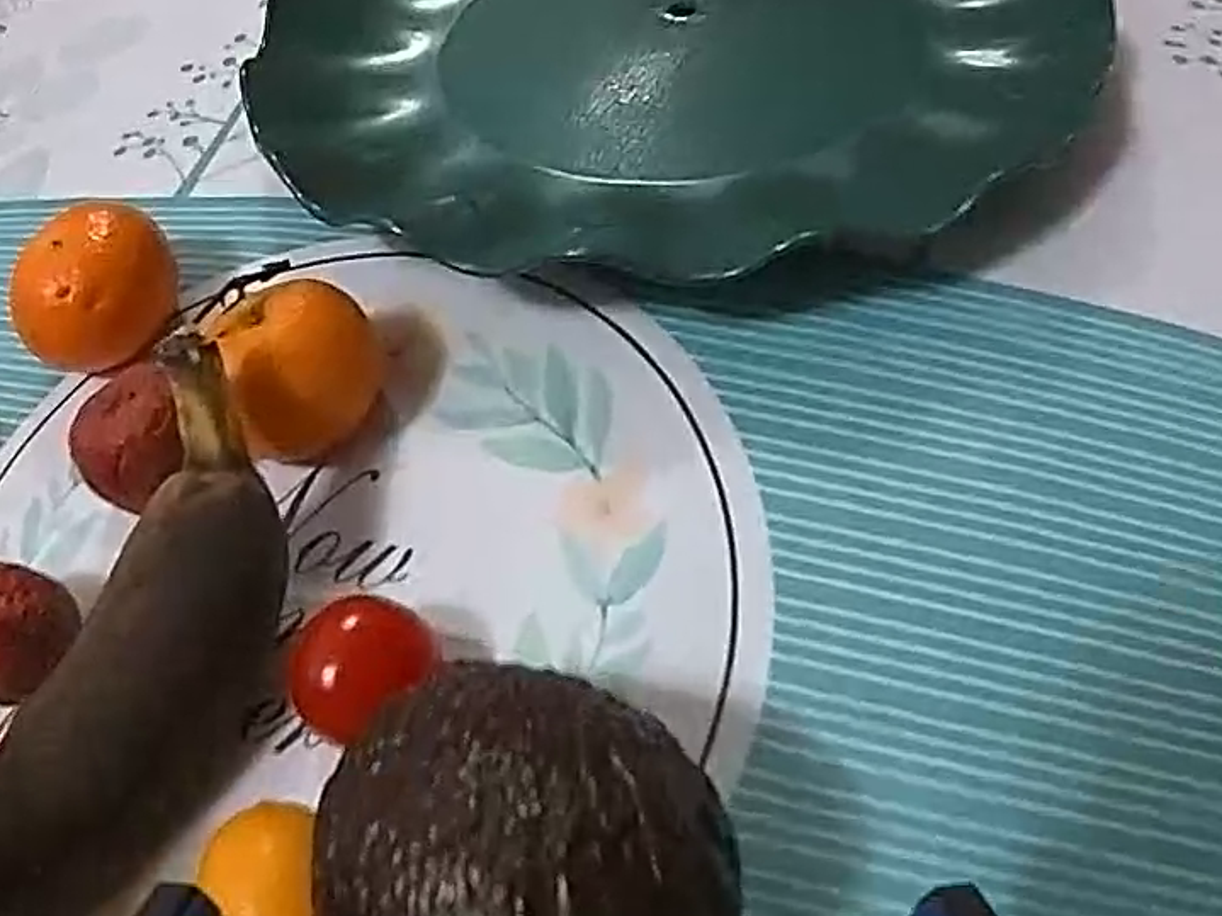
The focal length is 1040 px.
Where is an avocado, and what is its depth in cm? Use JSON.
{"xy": [527, 869], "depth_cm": 12.1}
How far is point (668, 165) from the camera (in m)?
0.233
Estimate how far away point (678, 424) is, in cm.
20.6
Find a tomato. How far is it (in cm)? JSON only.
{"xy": [357, 653], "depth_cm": 17.2}
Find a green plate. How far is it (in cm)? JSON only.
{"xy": [716, 39], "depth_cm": 25.0}
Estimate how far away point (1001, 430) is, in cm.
19.2
